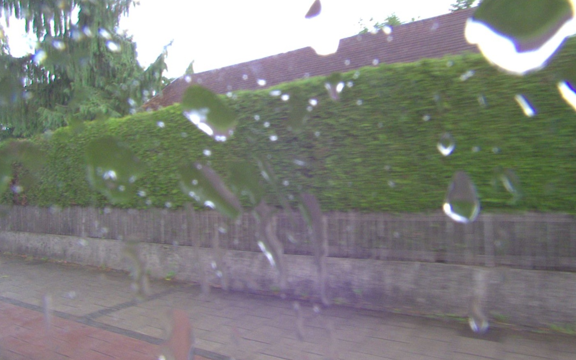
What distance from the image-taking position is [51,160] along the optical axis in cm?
835

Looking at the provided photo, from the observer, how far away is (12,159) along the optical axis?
9.35 metres

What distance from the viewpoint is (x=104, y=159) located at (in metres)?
7.12

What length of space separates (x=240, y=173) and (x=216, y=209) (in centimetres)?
70

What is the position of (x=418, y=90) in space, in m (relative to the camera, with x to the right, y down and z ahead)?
(1.39, -0.91, 4.29)

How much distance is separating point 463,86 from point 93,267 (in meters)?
6.56

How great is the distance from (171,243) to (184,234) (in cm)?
30

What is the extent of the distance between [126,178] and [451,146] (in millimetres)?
5185

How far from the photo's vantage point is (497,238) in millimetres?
3879

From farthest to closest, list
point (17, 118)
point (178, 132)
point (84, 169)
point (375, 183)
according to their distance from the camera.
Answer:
point (17, 118) → point (84, 169) → point (178, 132) → point (375, 183)

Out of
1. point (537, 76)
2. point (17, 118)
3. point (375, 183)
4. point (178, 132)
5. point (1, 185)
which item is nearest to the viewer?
point (537, 76)

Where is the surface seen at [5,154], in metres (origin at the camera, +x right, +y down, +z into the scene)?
(-6.59, -0.56, 9.52)

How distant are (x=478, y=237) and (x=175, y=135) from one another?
4394 mm

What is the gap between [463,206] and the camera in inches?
158

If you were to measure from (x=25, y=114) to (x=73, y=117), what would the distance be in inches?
85.1

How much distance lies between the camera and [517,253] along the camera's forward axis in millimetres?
3826

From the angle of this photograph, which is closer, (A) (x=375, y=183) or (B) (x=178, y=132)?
(A) (x=375, y=183)

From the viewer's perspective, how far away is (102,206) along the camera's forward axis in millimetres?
7325

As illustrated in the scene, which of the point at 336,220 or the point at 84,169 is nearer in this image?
the point at 336,220

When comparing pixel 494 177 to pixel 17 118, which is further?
pixel 17 118

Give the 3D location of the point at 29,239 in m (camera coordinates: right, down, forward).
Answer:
(-5.68, 1.26, 8.90)

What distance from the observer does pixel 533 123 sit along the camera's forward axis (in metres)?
3.73

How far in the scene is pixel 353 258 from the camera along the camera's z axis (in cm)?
463
